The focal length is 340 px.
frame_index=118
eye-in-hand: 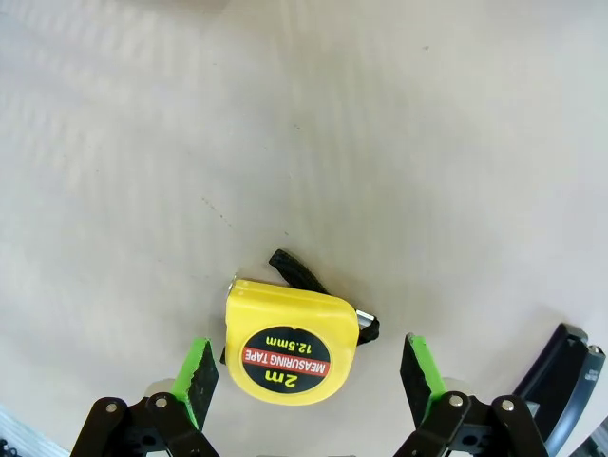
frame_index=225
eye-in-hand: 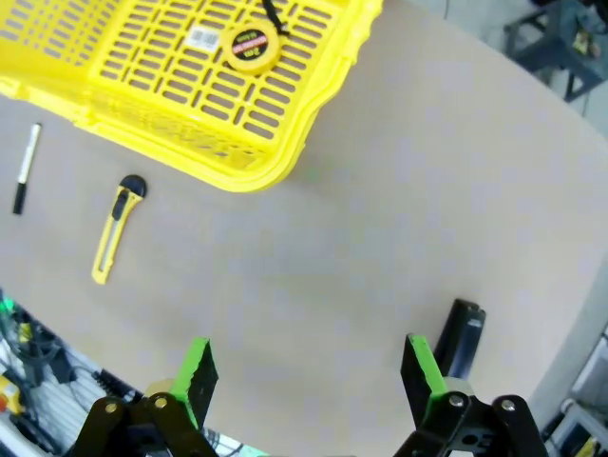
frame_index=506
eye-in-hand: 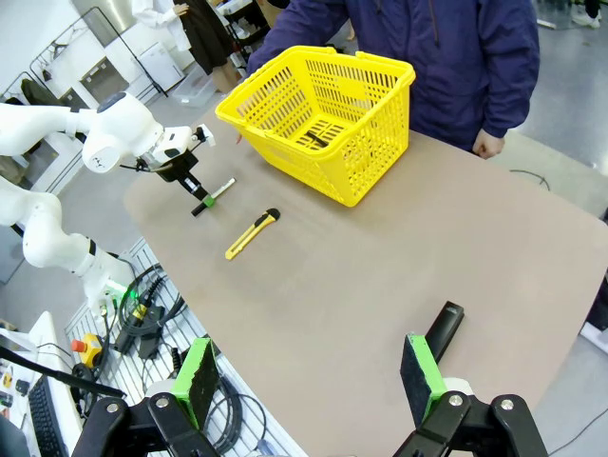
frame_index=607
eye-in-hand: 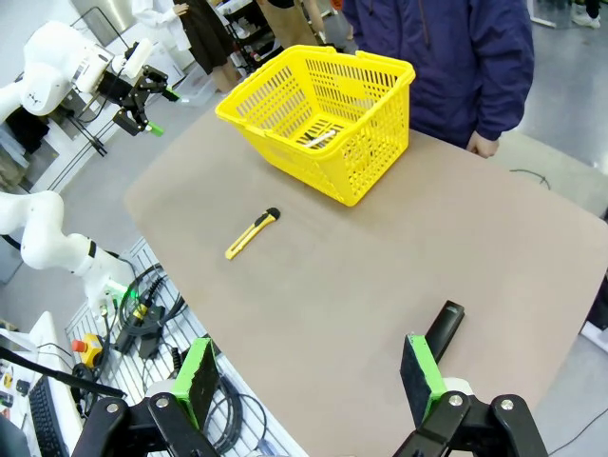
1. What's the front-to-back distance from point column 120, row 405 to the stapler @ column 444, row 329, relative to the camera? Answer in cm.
35.1 cm
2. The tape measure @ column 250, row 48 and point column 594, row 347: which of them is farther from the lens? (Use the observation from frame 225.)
point column 594, row 347
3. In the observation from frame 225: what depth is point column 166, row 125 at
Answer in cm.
23.8 cm
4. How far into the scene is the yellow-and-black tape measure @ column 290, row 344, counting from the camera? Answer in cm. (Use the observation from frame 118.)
14.4 cm
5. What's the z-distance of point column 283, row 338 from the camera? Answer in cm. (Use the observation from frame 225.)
38.5 cm
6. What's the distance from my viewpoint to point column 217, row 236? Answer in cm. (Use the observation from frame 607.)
75.7 cm
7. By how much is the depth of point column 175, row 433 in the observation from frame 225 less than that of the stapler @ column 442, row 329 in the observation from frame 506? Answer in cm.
36.1 cm
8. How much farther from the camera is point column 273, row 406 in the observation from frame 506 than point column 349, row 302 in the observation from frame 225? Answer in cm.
12.8 cm
